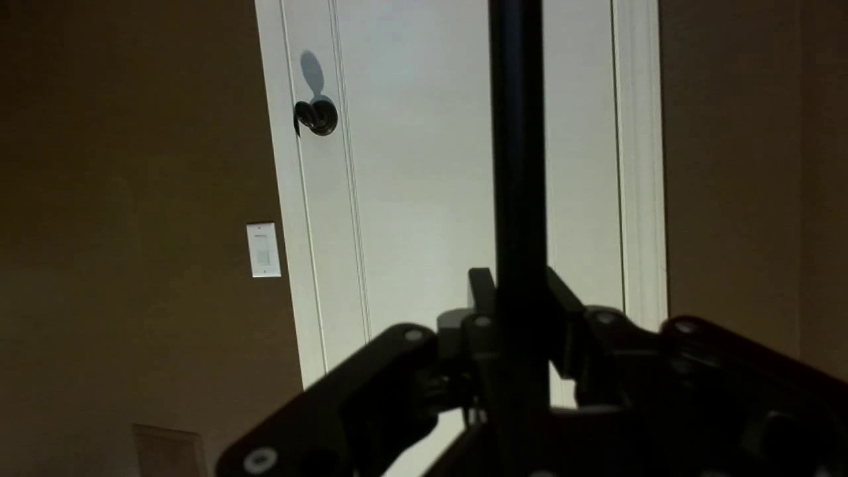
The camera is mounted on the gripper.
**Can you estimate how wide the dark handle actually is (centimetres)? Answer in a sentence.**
A grasp on the dark handle requires a jaw opening of about 7.9 centimeters.

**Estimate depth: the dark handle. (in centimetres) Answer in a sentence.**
The dark handle sits 93.2 centimeters from the camera.

